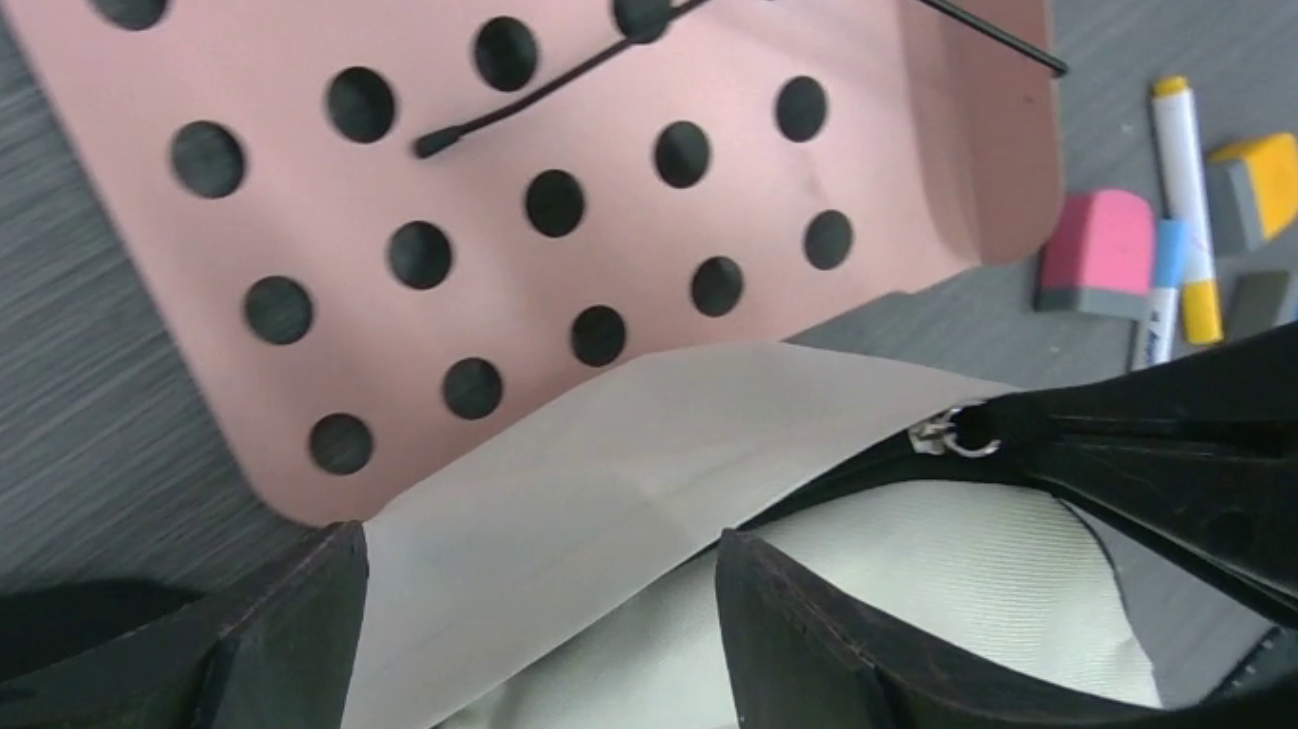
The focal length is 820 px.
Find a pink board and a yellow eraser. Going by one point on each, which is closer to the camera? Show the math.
Pink board: pixel (918, 185), depth: about 27.9 cm
Yellow eraser: pixel (1255, 170), depth: about 36.5 cm
Compare the depths: 27.9 < 36.5
Answer: pink board
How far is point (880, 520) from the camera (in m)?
0.18
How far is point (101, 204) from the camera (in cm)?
22.4
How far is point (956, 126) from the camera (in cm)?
27.6
